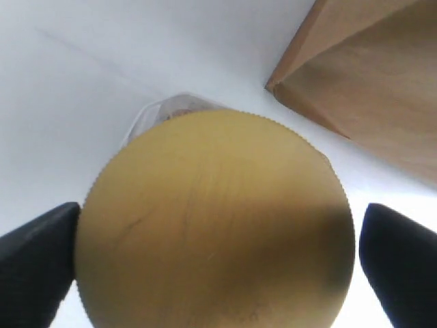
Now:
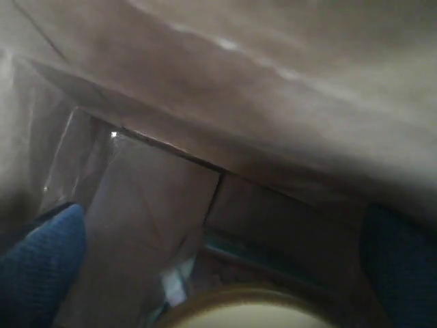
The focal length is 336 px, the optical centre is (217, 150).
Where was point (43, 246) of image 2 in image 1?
on the gripper
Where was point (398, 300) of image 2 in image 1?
on the gripper
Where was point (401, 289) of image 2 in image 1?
on the gripper
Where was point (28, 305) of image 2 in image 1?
on the gripper
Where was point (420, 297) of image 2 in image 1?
on the gripper
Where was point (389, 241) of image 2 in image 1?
on the gripper
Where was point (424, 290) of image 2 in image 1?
on the gripper
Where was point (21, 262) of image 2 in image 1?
on the gripper
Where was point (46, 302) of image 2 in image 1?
on the gripper
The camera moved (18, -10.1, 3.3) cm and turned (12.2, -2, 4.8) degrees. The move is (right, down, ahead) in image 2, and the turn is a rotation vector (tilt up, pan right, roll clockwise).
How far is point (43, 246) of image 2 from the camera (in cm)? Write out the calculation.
In image 1: it moves with the camera, so can't triangulate
Depth by eye ≈ 8.2 cm
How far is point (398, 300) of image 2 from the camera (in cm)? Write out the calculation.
In image 1: it moves with the camera, so can't triangulate
Depth by eye ≈ 7.7 cm
